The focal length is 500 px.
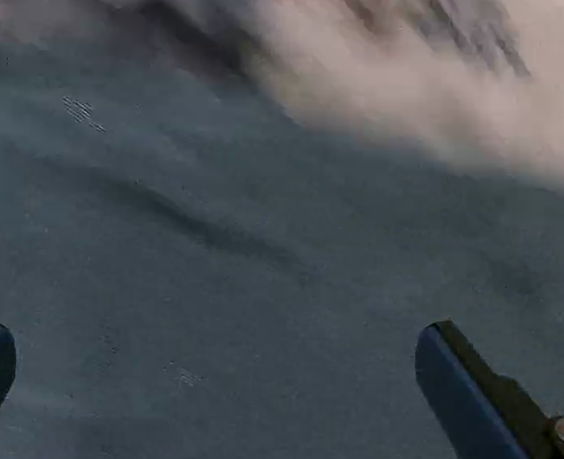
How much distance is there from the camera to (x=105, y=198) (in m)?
0.252

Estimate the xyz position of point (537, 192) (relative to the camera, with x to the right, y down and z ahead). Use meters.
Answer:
(0.198, -0.024, 0.341)

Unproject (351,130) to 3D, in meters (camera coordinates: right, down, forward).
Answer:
(0.045, -0.062, 0.306)

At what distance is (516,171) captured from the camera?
1.097 ft

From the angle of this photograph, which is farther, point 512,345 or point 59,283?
point 512,345

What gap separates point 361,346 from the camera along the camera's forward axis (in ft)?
0.942

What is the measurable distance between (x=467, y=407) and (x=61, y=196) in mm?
226

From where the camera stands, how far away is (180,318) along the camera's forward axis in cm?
25.6

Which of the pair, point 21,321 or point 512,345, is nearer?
point 21,321

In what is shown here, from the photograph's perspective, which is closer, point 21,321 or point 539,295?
point 21,321

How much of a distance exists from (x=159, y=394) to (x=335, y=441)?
0.106 metres

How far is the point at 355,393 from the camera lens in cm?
28.4

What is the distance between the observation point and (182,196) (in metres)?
0.260

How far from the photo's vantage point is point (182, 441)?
0.821 ft

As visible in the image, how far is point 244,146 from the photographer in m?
0.271

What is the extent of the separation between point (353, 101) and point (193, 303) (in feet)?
0.523

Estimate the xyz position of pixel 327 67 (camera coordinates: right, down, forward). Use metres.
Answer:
(0.030, -0.100, 0.294)

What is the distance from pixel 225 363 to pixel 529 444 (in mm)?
207

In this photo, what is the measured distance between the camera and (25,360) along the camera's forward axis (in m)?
0.229

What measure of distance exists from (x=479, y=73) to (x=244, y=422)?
0.277 m

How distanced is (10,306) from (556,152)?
0.398 m
